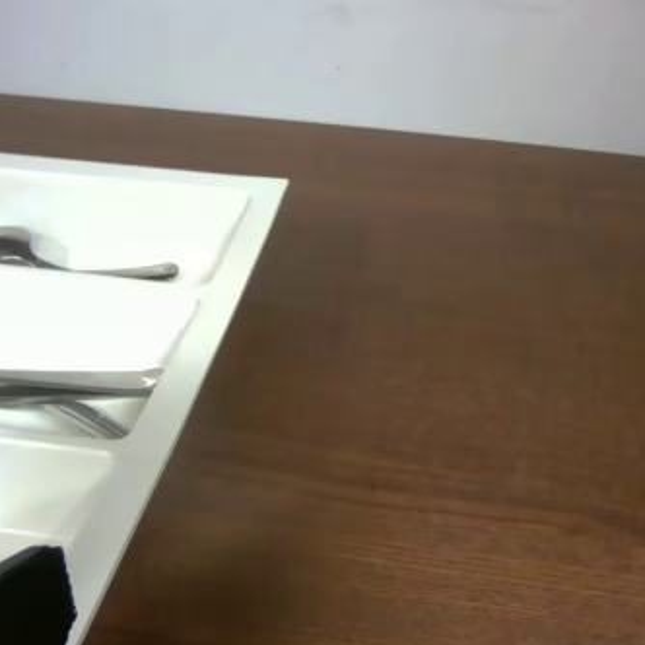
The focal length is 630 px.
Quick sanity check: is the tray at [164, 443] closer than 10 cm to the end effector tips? No
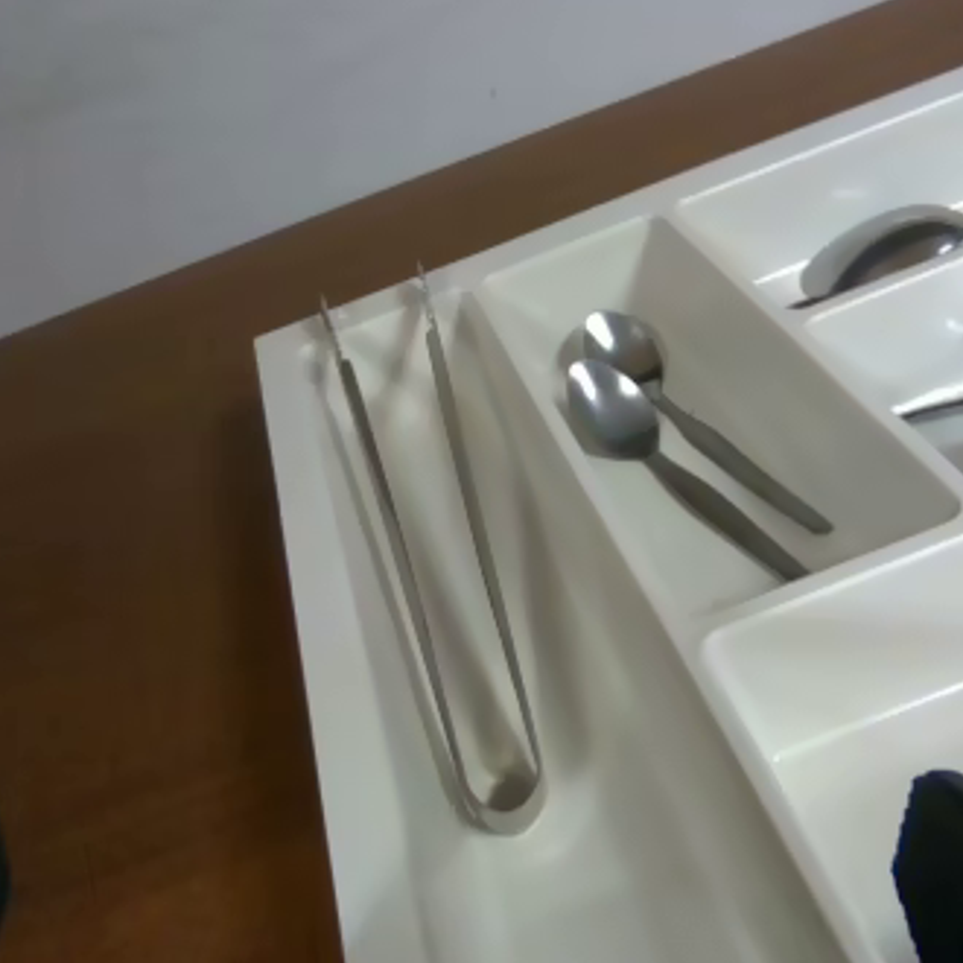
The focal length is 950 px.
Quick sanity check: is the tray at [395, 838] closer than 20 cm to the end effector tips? Yes
